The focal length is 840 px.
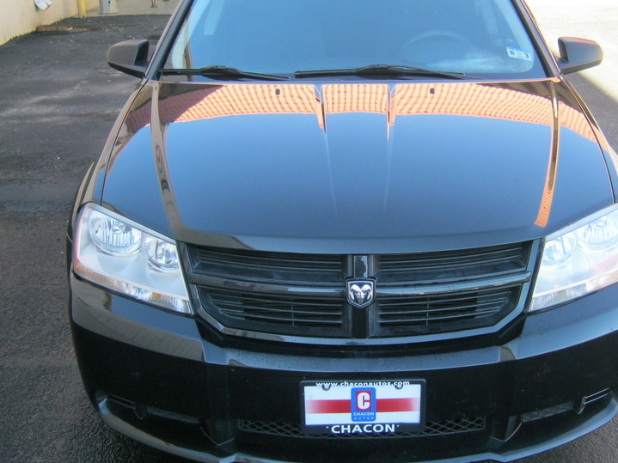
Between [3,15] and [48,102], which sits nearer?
[48,102]

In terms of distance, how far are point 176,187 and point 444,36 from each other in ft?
5.23

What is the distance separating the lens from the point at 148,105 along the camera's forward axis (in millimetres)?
3103

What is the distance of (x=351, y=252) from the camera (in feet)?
7.02

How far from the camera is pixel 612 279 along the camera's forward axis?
2317 millimetres

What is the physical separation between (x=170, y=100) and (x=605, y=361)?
1.76 metres

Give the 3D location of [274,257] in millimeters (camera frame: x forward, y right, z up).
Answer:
(2184, -89, -67)

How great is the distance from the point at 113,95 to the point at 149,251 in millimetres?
6461

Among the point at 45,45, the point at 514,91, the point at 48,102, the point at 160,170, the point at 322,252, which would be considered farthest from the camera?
the point at 45,45

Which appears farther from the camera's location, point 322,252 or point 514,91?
point 514,91

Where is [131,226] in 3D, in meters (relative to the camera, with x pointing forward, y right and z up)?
(2.35, -0.49, 0.01)

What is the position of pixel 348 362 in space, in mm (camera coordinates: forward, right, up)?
(2154, 102, -337)

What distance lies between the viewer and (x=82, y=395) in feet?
10.2

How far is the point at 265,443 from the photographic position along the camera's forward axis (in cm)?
226

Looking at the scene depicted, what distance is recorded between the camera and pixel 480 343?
7.14 ft

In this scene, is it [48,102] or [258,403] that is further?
[48,102]

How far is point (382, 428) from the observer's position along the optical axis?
86.5 inches

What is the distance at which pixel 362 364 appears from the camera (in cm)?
215

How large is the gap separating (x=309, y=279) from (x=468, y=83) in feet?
4.45

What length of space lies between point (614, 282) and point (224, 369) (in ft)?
3.61

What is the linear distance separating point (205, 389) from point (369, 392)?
1.40 ft

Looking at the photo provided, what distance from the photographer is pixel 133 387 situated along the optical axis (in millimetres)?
2298

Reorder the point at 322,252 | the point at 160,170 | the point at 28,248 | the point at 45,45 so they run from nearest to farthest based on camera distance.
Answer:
the point at 322,252 → the point at 160,170 → the point at 28,248 → the point at 45,45
